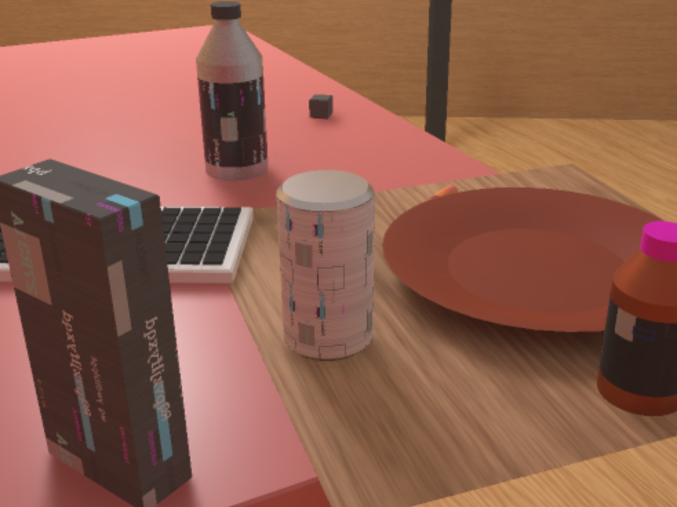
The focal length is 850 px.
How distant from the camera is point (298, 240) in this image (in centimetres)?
56.1

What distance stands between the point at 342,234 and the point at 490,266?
20.7cm

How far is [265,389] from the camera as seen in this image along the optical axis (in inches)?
22.62

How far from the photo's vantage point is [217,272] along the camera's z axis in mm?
698

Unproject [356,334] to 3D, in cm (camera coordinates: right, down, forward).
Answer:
(1.3, 5.7, 59.6)

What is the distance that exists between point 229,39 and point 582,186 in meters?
0.392

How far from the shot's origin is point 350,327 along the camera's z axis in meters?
0.590

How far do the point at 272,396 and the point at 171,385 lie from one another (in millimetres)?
119

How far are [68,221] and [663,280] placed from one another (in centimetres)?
34.0

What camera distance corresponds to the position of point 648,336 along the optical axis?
0.517 metres

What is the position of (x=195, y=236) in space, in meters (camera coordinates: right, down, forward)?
(-0.125, -0.015, 0.748)

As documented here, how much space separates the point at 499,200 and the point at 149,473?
46.3cm

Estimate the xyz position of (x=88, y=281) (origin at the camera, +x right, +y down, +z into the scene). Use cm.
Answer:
(-12.1, 1.4, 41.7)

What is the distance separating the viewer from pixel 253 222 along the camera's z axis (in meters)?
0.813

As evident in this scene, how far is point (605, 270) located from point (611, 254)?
3.3cm

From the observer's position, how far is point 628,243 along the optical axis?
2.439 feet

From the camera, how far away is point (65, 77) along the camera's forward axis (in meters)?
1.282

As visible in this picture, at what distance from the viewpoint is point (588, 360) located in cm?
59.9
